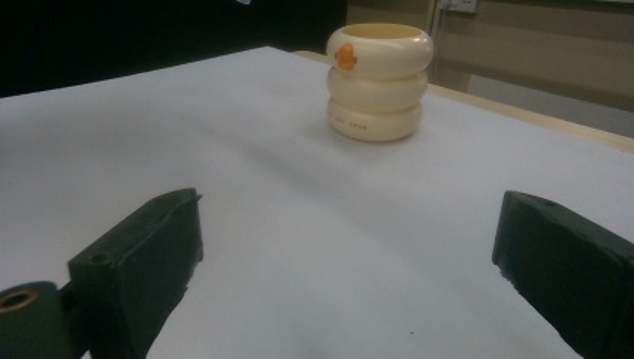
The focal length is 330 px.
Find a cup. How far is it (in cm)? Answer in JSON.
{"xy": [379, 54], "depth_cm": 27.9}
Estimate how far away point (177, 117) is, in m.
0.380
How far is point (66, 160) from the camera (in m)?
0.302
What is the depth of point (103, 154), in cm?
31.1
